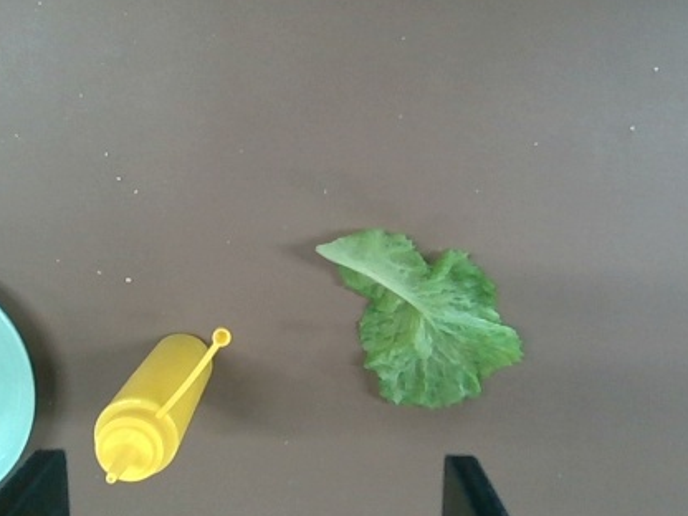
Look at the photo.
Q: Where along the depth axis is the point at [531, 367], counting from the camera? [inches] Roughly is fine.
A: Approximately 20 in.
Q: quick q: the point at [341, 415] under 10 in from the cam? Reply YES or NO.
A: NO
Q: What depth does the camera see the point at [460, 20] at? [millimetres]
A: About 464 mm.
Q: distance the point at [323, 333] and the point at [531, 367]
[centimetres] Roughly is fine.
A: Around 16 cm, point to point.
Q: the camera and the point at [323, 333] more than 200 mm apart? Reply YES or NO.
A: YES
